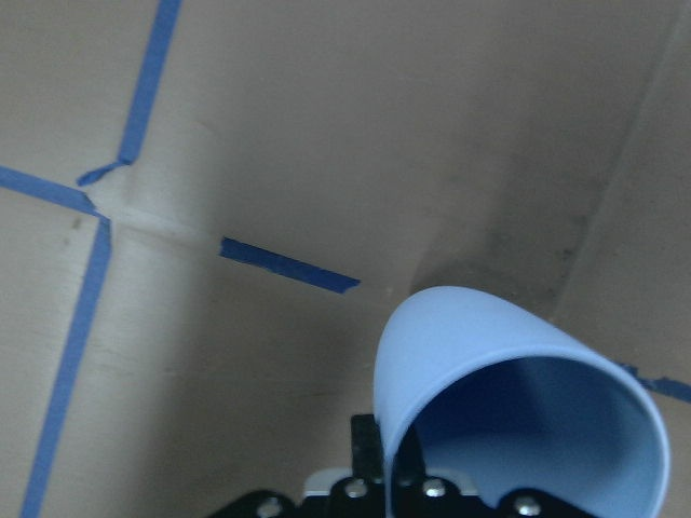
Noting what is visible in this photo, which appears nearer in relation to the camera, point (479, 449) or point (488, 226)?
point (479, 449)

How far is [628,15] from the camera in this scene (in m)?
0.247

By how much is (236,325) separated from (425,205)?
117 mm

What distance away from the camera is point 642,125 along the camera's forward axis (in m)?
0.256

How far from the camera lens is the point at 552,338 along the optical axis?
0.464 ft

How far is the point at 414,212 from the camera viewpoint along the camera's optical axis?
0.258m

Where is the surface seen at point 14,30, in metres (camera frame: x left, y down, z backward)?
(0.157, -0.107, -0.232)

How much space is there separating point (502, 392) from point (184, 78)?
0.207 m

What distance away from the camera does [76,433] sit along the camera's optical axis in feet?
0.881

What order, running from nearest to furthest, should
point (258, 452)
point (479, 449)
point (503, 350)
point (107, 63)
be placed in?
point (503, 350)
point (479, 449)
point (107, 63)
point (258, 452)

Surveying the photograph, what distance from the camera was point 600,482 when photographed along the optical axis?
15.6 cm

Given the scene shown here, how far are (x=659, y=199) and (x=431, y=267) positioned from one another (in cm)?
12.6

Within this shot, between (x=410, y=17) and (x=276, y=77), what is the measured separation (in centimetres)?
7.1

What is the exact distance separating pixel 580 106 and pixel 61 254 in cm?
27.3

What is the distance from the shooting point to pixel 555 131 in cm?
25.4

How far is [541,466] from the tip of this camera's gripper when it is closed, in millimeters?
62

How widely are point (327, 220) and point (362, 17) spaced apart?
0.099 metres

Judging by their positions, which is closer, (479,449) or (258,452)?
(479,449)

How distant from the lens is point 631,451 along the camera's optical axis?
0.493 feet

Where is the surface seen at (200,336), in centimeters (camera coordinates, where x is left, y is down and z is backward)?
(7.9, 4.1, -26.3)

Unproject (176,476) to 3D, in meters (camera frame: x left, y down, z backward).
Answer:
(0.096, 0.121, -0.276)

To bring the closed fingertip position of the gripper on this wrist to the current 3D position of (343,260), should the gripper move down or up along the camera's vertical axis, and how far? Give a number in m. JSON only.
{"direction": "up", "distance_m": 0.057}

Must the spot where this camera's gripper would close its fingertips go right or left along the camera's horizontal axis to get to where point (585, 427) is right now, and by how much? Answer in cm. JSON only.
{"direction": "right", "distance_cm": 6.9}

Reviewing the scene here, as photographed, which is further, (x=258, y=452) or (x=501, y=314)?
(x=258, y=452)

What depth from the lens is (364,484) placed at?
0.113m

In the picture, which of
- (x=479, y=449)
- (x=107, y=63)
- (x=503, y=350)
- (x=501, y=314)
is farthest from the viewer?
(x=107, y=63)

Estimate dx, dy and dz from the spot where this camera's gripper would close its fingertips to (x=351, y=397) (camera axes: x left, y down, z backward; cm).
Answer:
(1.1, 1.8, -11.3)
